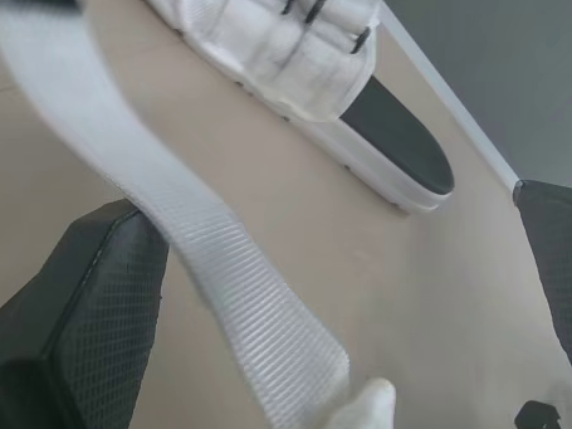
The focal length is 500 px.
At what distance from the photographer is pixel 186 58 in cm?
25.0

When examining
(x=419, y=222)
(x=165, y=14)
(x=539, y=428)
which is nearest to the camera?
(x=539, y=428)

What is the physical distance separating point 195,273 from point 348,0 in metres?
0.20

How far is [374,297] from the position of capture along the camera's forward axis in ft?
0.86

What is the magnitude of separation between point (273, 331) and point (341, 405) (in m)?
0.02

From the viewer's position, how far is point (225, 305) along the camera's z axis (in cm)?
8.4

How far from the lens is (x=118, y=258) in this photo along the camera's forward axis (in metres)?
0.07

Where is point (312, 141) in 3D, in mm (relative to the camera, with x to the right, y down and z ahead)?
(16, -43, 286)

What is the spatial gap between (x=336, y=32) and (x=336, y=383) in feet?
0.65

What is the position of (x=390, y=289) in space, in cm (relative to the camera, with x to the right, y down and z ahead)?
(5.9, 4.2, 28.0)

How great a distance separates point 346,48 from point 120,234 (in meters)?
0.20

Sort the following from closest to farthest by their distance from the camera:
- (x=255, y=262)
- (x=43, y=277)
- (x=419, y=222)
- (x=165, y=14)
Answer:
(x=43, y=277), (x=255, y=262), (x=165, y=14), (x=419, y=222)

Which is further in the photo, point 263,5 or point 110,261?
point 263,5

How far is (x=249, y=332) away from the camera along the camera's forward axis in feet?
0.27

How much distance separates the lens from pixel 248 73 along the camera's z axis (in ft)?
0.83

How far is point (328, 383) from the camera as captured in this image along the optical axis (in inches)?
3.30

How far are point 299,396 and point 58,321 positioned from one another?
0.126 ft

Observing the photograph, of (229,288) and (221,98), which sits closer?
(229,288)

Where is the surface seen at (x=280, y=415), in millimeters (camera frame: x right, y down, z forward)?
(-1, 31, 78)

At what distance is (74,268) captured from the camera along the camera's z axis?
0.224 feet

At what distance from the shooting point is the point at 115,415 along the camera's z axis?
2.84 inches

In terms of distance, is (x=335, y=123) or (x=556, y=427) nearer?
(x=556, y=427)
